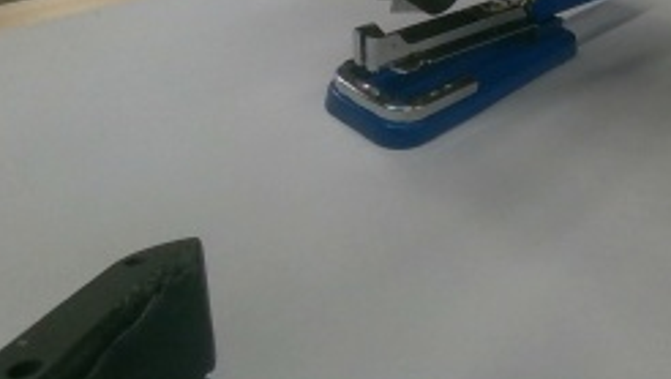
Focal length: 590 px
From the camera, how far is point (x=222, y=104) in inches? Digits only.

11.2

How far away does point (x=650, y=115) sit from the point where this was shot in inches? Digits only.

10.1

Please tell me whether point (x=126, y=74) or point (x=582, y=298) is farther from the camera.

point (x=126, y=74)

What distance is point (x=486, y=132) from the camera at in inches? Digits only.

10.0

Q: distance between point (x=519, y=28) and point (x=77, y=126) in inches? Digits only.

8.1

Point (x=519, y=28) — depth in inches? Digits only.

11.1

camera to point (x=77, y=126) distance pls
(in inches) Digits only.

10.9

Point (x=582, y=298) from point (x=222, y=104), distance in inches? Digits only.

7.2

